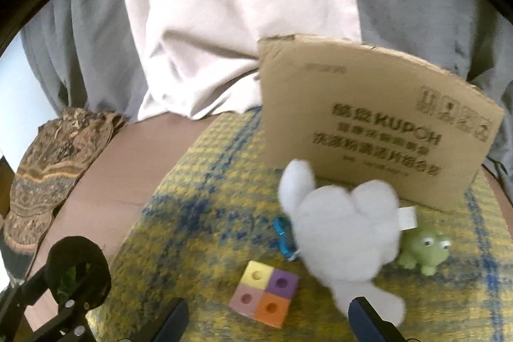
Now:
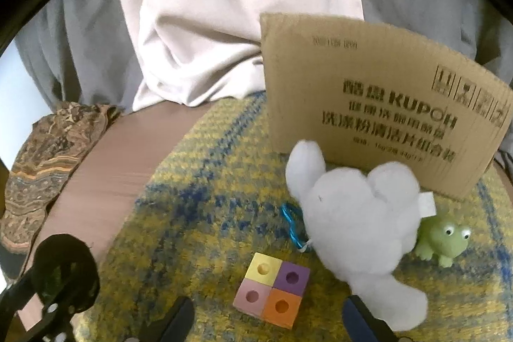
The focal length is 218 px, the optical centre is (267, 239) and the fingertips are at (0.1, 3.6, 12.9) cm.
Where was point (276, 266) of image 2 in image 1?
[268, 273]
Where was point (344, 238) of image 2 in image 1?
[328, 249]
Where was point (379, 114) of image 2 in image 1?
[366, 134]
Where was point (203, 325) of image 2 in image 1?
[203, 324]
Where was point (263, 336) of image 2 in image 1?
[255, 335]
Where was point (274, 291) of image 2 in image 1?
[266, 294]
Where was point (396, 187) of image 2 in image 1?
[377, 204]
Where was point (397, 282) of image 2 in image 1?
[377, 289]
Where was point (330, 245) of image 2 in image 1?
[316, 254]
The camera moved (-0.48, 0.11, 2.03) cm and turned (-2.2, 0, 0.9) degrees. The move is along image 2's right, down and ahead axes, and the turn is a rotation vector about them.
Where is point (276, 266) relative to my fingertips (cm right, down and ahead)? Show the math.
Match in image 1: (268, 273)
Lens distortion: small
With the camera's turn undone = (268, 273) rotated by (2.2, 0, -0.9) degrees = (268, 264)
Shift in x = 268 − 276 = -8 px, too small to triangulate
Depth ≈ 14.0 cm
Right of the camera = (x − centre x) × depth ÷ focal length = (276 − 267) × 14.0 ÷ 218 = 0.6 cm
Down from the camera = (y − centre y) × depth ÷ focal length = (266 − 239) × 14.0 ÷ 218 = 1.7 cm
Offset = (right, down, depth) − fingertips = (0.6, 1.7, 14.0) − (0.1, 3.6, 12.9) = (0.5, -1.9, 1.1) cm
Would closing now pinch that exact spot? no
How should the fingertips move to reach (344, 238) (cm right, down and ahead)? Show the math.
Match in image 1: (328, 249)
Lens distortion: too large to triangulate
Depth ≈ 12.0 cm
Right of the camera ≈ 4.5 cm
Down from the camera ≈ 0.0 cm
Offset = (right, down, depth) − fingertips = (4.5, 0.0, 12.0) − (0.1, 3.6, 12.9) = (4.4, -3.6, -0.9) cm
Would closing now pinch that exact spot? no
